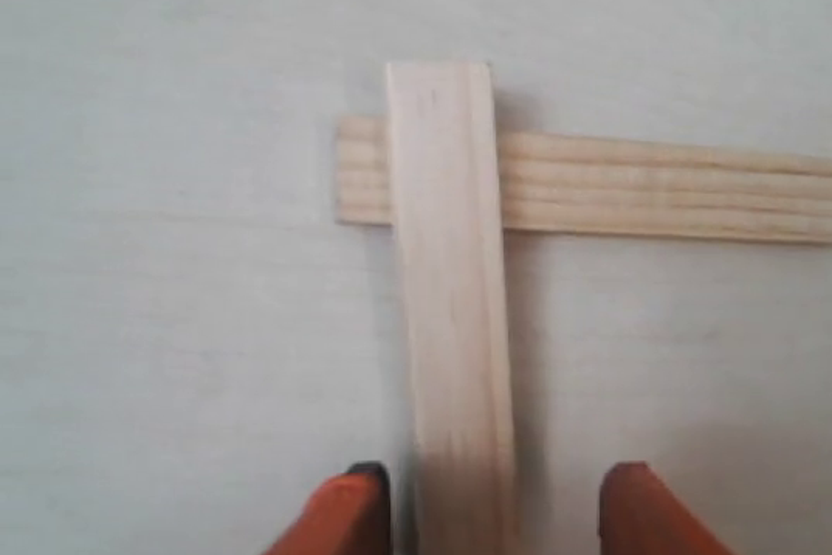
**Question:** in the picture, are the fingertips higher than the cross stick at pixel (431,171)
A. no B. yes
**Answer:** A

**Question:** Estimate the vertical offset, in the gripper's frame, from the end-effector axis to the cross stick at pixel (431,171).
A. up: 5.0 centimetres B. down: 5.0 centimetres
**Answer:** A

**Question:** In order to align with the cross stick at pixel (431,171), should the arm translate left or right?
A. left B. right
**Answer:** A

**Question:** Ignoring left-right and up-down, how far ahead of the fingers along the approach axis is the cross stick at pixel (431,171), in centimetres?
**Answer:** 2.5 centimetres

